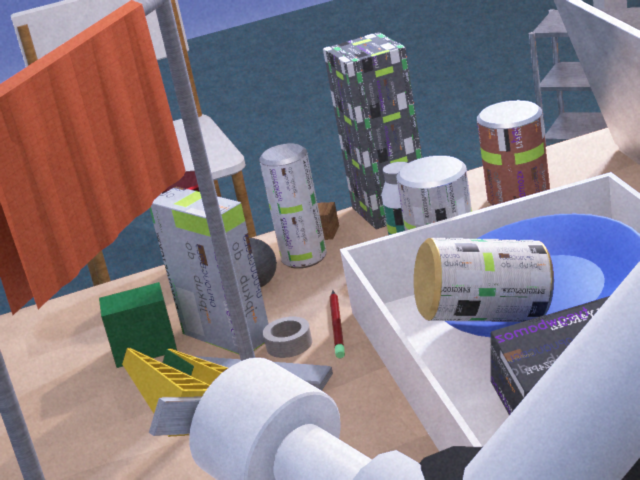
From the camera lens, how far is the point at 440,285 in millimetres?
1062

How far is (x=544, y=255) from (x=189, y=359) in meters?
0.384

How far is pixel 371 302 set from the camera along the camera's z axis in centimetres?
115.6

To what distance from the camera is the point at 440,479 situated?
0.671 m

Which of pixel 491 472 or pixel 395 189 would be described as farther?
pixel 395 189

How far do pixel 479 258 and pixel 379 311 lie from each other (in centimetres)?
11.3

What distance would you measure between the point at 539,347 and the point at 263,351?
12.85 inches

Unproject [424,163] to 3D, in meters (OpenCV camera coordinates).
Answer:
(0.111, -0.081, 1.309)

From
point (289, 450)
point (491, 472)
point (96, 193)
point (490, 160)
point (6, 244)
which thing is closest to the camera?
point (491, 472)

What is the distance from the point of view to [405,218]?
1304 mm

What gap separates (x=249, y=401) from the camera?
74.1 centimetres

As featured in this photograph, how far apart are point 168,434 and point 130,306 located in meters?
0.503

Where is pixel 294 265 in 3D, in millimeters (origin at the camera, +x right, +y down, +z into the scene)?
(-29, 29, 1380)

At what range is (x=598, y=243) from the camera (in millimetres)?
1191

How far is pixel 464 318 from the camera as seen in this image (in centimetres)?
108.9

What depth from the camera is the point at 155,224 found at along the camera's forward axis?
4.063 feet

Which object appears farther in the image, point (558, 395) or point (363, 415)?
point (363, 415)
